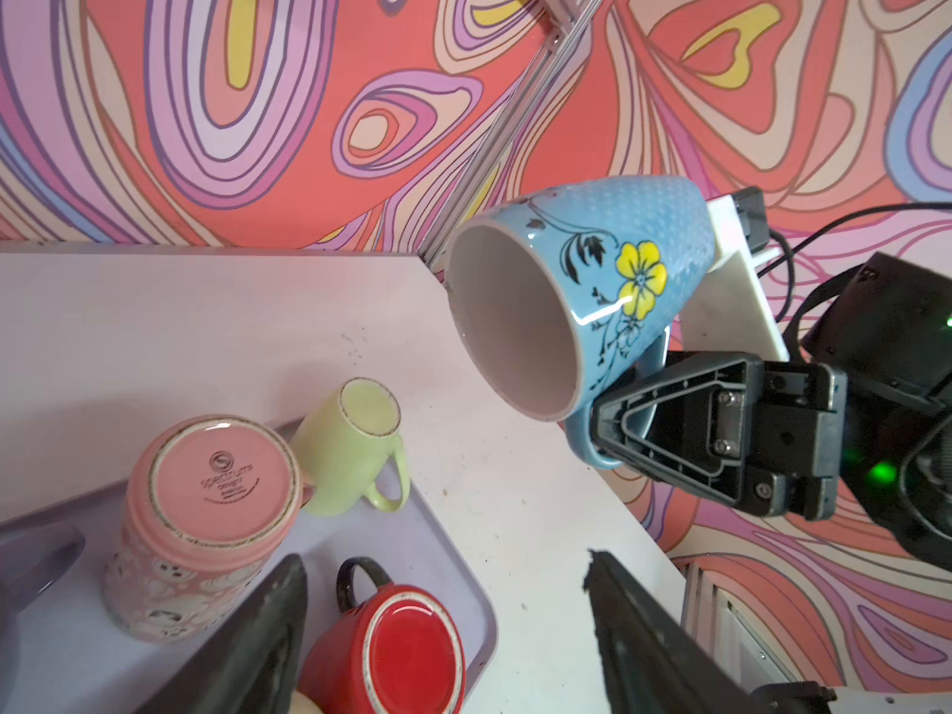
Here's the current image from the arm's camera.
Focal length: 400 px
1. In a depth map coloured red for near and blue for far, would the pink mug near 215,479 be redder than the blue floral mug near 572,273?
no
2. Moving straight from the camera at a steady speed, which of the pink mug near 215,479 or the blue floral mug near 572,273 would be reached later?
the pink mug
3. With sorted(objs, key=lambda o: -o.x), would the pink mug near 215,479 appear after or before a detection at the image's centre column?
after
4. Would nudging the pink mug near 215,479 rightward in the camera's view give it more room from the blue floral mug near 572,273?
no
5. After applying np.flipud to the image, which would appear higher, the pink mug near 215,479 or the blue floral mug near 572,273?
the pink mug
